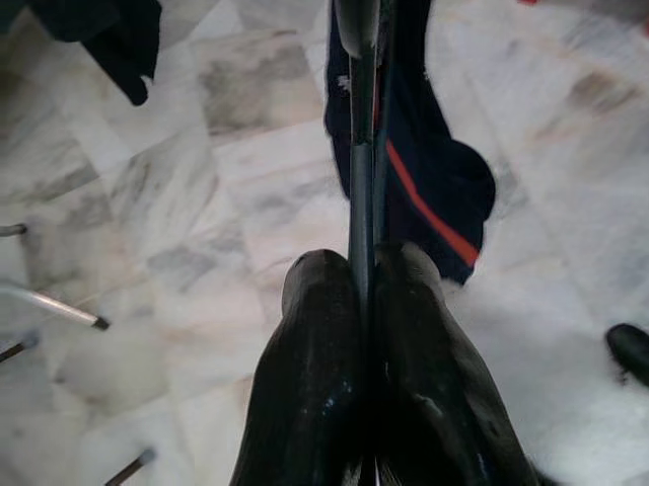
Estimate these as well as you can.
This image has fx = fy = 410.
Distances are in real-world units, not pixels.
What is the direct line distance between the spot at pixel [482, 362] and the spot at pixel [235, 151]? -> Roughly 103.0 cm.
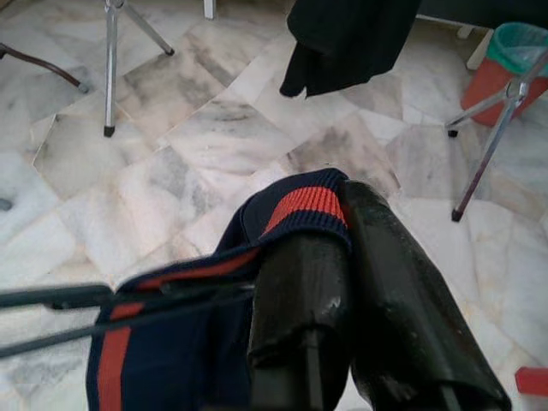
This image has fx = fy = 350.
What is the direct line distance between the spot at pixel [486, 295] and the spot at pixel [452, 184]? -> Roughly 35.4 cm.
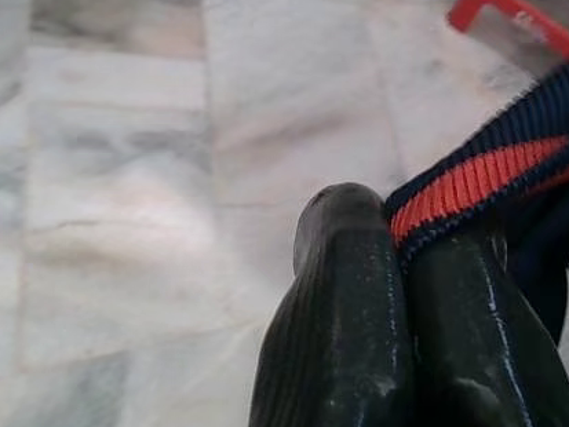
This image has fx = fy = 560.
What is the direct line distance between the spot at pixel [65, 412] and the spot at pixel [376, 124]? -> Roughly 64.1 cm.
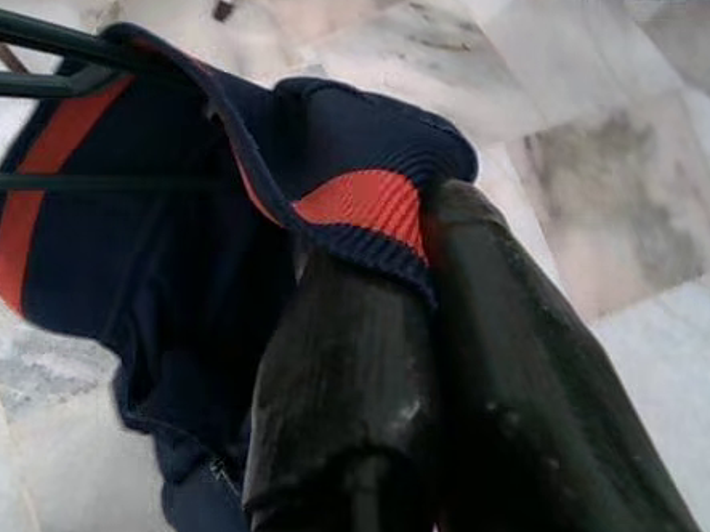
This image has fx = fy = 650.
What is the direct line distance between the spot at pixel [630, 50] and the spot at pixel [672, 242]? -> Roughly 39.2 cm.
